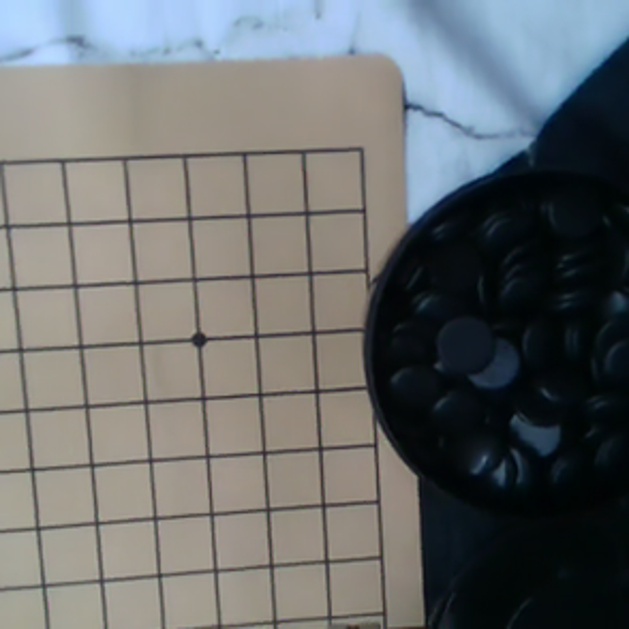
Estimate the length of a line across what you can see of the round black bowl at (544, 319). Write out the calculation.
Real size ≈ 12.6 cm
Opposite edges: (455, 496), (623, 193)
Size in the image = √((623 - 455)² + (496 - 193)²) = 346 px
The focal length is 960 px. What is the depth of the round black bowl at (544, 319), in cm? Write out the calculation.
Distance = focal length × real size / size in the image = 960 × 12.6 / 346 = 35.0 cm
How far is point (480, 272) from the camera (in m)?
0.346
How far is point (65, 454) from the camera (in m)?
0.379
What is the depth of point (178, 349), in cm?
37.7
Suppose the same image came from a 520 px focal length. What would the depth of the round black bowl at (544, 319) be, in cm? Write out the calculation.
Distance = focal length × real size / size in the image = 520 × 12.6 / 346 = 18.9 cm
